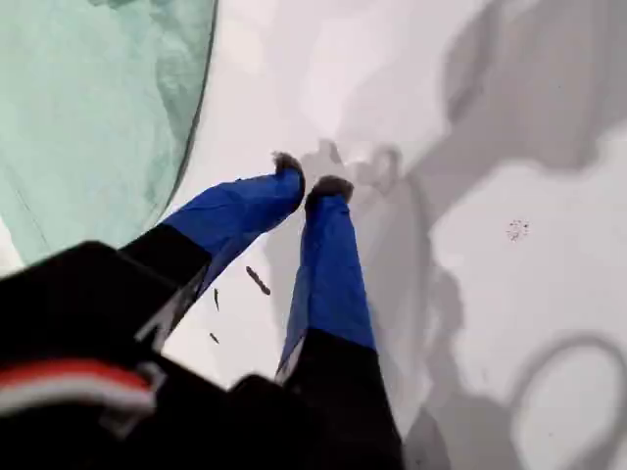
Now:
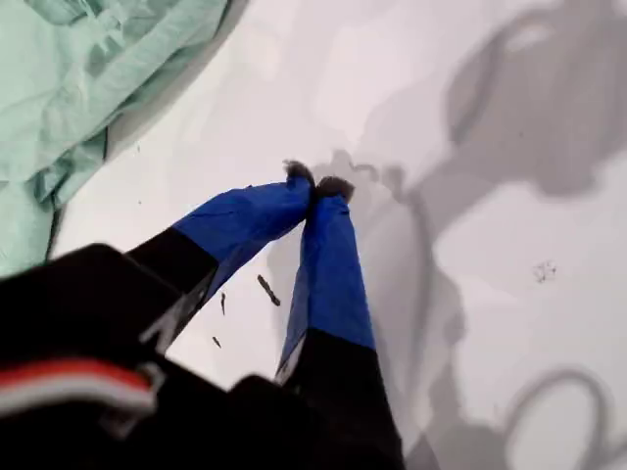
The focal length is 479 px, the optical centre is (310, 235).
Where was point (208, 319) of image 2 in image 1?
[201, 312]
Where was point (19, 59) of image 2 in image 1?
out of view
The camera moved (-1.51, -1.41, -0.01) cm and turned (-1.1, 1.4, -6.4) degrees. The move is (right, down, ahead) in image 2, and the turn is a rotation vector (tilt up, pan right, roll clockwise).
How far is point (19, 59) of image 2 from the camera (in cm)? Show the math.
In image 1: out of view, so can't triangulate
Estimated depth ≈ 29.6 cm
